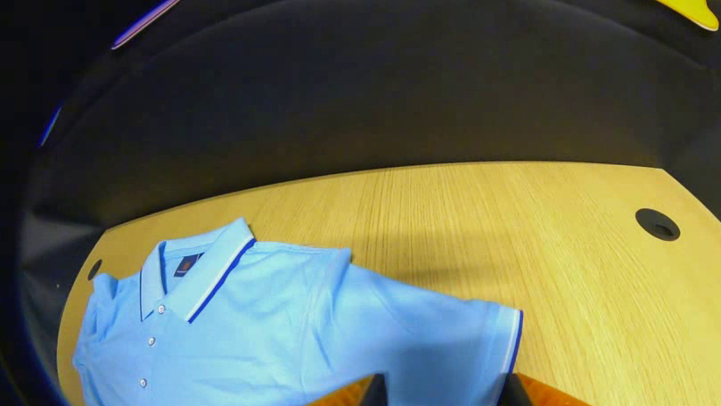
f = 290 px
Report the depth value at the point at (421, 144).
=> About 0.311 m from the camera.
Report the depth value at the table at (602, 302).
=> About 0.127 m from the camera.
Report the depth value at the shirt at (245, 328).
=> About 0.187 m from the camera.
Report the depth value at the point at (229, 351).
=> About 0.173 m from the camera.
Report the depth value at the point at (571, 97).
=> About 0.227 m from the camera.
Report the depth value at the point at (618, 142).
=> About 0.247 m from the camera.
